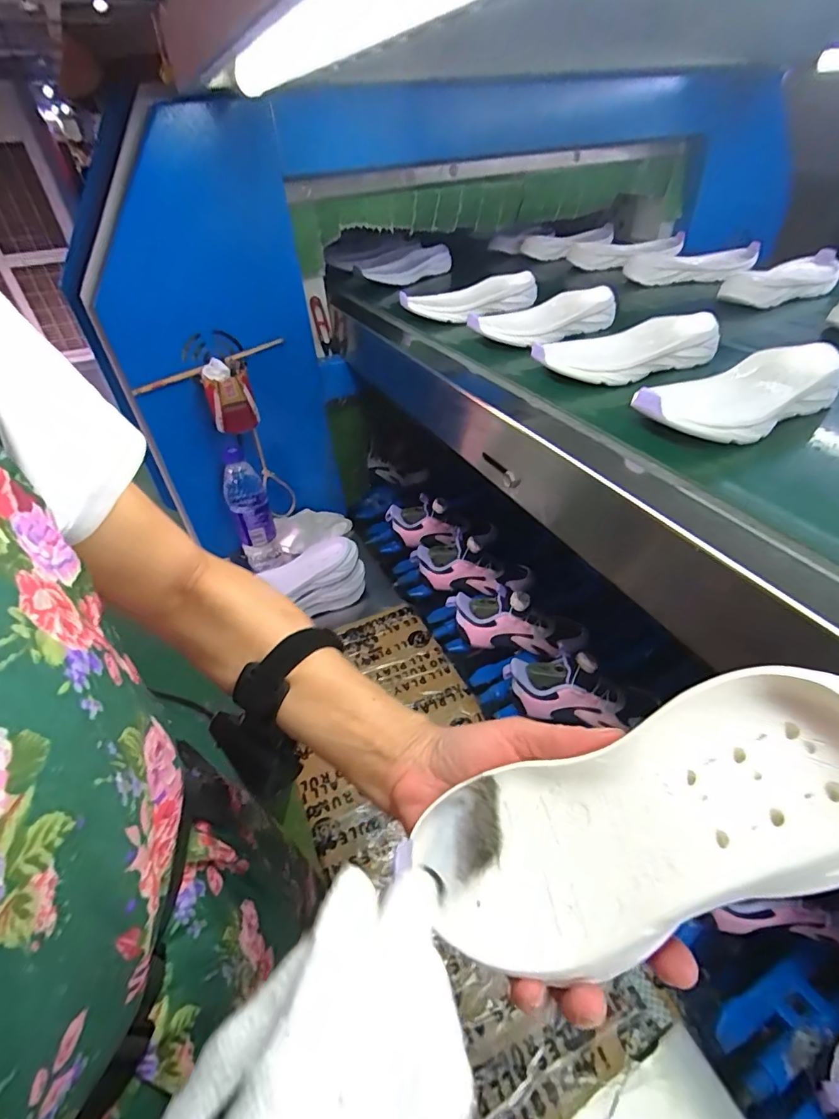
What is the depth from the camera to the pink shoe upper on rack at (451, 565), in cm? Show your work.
Opposite edges: (418, 569), (503, 569)
Real size across the line of sight ≈ 14.5 cm
Size in the image = 503 − 418 = 85 px
Focal length ≈ 500 px
Depth = focal length × real size ÷ size in the image = 500 × 14.5 ÷ 85 = 85.3 cm
